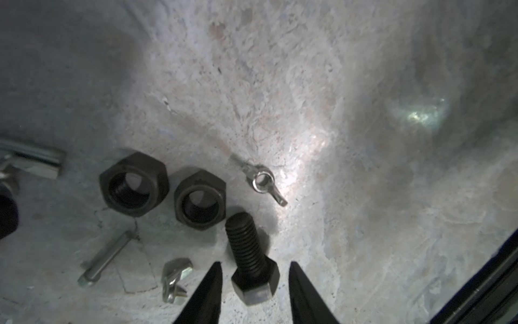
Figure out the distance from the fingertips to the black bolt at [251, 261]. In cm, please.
0.4 cm
